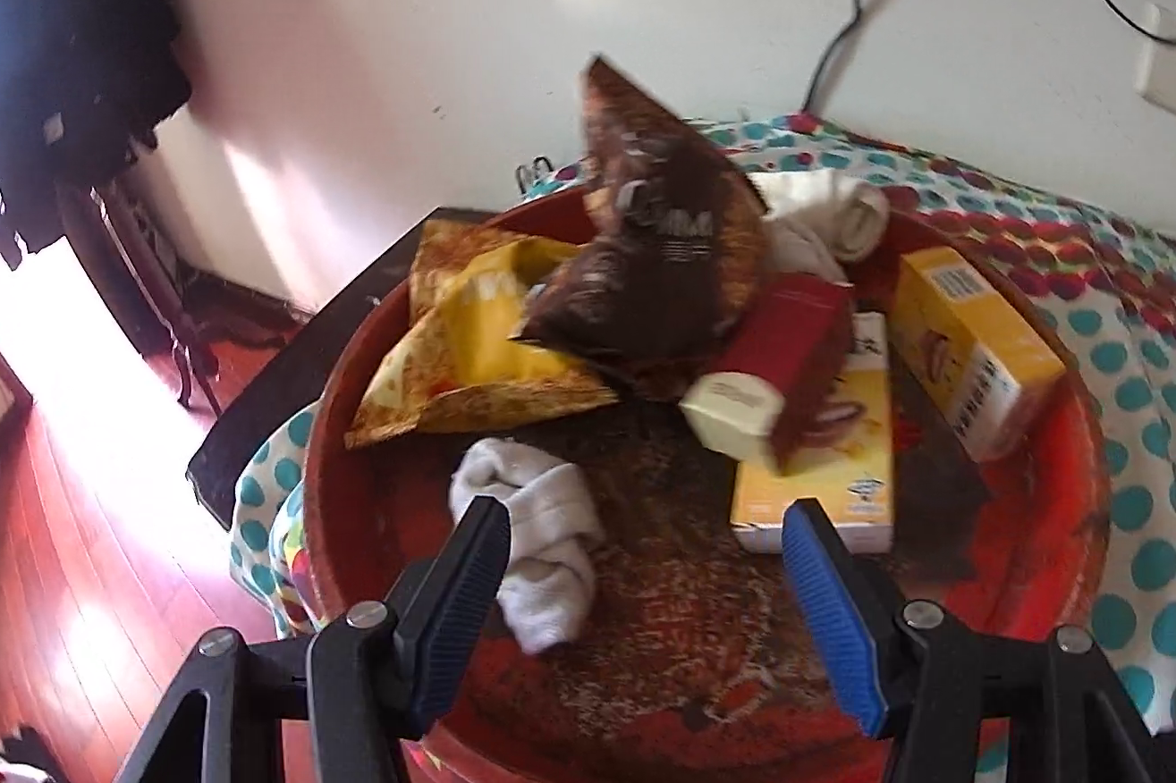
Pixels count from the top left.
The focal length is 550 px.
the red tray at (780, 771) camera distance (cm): 12.9
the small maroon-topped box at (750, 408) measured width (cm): 3.6
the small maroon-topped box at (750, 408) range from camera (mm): 161
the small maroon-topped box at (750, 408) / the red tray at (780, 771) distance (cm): 11.6
